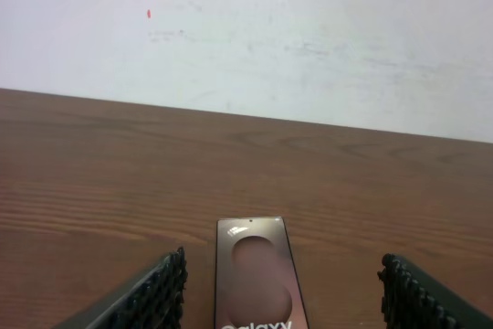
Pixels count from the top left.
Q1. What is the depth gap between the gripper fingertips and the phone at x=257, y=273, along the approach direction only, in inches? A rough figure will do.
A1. 5

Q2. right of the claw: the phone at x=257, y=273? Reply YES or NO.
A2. NO

